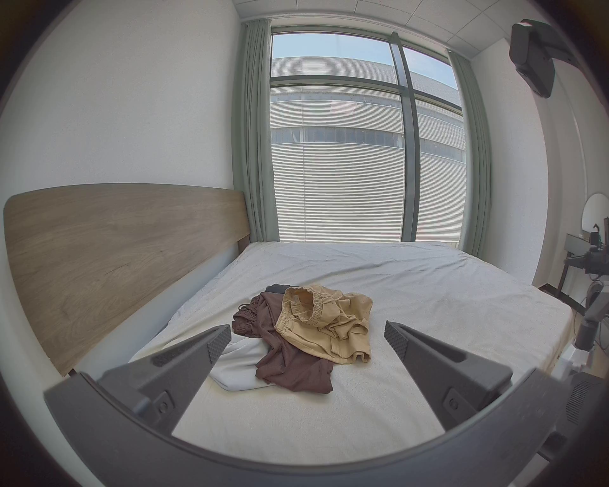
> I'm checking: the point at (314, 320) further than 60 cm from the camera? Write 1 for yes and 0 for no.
0
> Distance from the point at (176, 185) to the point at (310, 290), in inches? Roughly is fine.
They're about 28 in apart.
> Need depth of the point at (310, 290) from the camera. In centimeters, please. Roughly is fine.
It's roughly 49 cm from the lens.
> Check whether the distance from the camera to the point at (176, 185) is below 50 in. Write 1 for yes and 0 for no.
1
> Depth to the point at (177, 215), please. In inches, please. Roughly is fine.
23 in or so.
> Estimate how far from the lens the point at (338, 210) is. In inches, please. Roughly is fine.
The point at (338, 210) sits about 62 in away.
